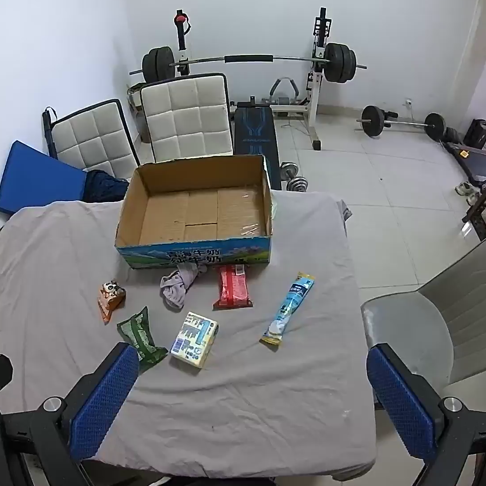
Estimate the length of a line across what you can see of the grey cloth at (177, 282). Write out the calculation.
Real span: about 9.6 cm
Opposite edges: (166, 301), (191, 262)
Apparent span = sqrt((191 - 166)^2 + (301 - 262)^2) = 46 px
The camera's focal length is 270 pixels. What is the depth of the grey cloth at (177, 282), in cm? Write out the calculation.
Depth = focal length * real span / apparent span = 270 * 9.6 / 46 = 56.3 cm
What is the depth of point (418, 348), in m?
0.758
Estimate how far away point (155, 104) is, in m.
0.986
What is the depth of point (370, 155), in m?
1.874
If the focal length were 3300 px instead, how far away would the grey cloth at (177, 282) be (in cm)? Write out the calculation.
Depth = focal length * real span / apparent span = 3300 * 9.6 / 46 = 688.7 cm
